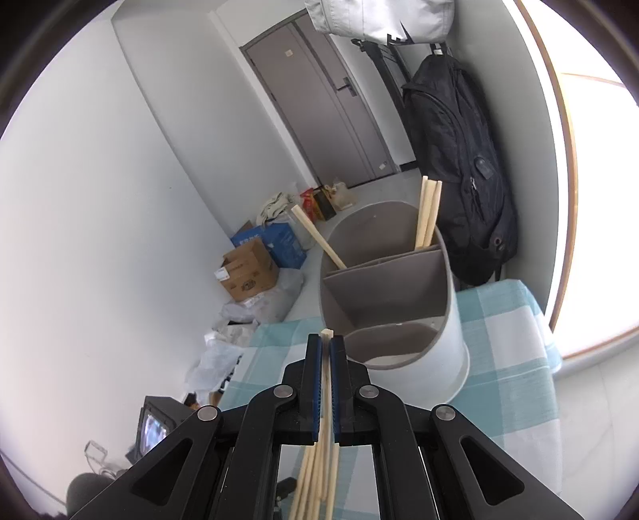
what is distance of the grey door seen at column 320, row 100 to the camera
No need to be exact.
76 inches
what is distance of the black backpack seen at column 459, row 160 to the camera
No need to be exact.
12 inches
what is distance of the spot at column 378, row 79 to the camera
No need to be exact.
65 inches
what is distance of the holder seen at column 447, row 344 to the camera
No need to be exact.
6 inches
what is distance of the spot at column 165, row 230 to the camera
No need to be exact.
39 inches
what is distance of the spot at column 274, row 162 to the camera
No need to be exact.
79 inches
